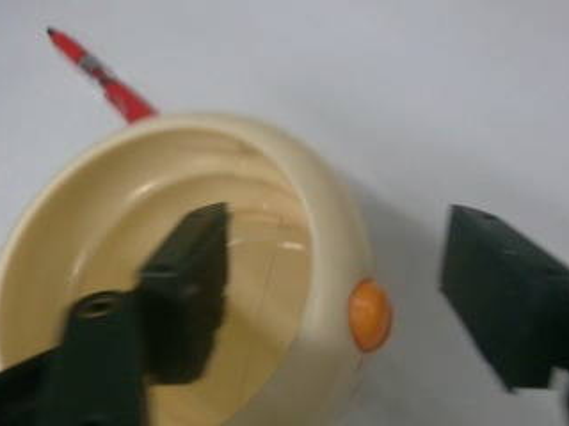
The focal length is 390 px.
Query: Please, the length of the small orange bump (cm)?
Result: About 1.5cm
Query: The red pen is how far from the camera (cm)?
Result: About 23.7cm
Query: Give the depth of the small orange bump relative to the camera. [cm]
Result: About 8.4cm
